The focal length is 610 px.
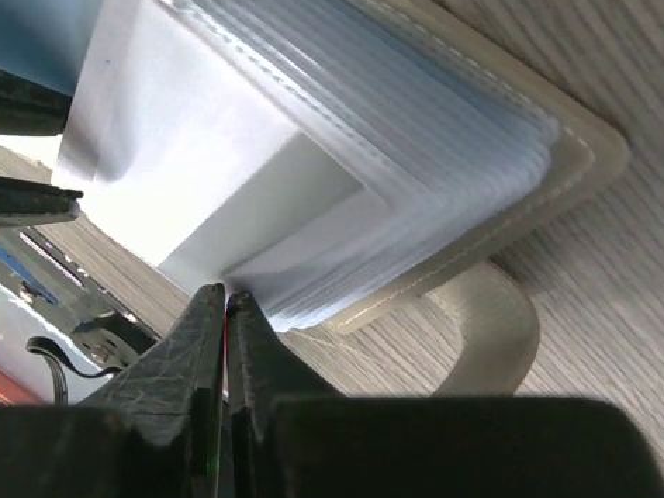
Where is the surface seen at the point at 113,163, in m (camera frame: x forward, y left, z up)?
(0.125, 0.047, 0.018)

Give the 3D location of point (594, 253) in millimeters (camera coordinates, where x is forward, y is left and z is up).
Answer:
(115, -45, -1)

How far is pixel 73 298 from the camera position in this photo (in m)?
0.286

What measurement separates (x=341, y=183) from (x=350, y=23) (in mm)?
26

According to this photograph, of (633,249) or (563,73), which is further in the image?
(633,249)

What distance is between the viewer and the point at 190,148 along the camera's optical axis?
0.111 m

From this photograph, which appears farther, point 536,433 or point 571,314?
point 571,314

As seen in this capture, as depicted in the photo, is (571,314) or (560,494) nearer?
(560,494)

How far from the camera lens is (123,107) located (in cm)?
11.0

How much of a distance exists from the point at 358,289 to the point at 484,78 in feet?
0.181

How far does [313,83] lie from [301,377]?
4.4 centimetres

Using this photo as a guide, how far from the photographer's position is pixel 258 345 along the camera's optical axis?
0.104 m

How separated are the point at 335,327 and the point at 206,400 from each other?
0.230 feet

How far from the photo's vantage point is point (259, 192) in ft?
0.368

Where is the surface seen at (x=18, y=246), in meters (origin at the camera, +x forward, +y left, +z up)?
(0.268, 0.148, 0.001)

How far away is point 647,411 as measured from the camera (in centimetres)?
14.5

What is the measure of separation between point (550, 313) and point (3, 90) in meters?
0.118

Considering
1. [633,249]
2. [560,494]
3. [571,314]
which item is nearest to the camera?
[560,494]

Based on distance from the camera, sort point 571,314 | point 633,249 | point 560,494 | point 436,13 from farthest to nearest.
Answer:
point 571,314 > point 633,249 > point 436,13 > point 560,494

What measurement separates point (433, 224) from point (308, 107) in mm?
30

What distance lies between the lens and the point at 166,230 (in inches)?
5.32

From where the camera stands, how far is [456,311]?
139 mm

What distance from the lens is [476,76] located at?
0.091 metres
